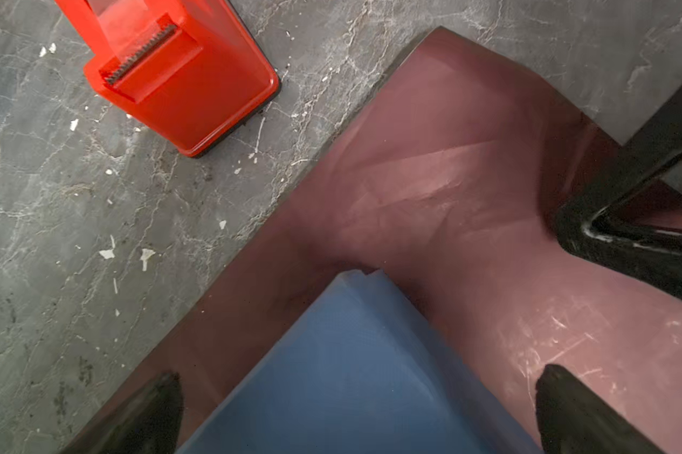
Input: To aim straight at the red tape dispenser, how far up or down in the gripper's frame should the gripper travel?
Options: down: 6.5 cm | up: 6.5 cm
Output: up: 6.5 cm
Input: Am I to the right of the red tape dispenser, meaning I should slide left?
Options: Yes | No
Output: Yes
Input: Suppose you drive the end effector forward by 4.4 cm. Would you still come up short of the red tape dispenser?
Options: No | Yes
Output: Yes
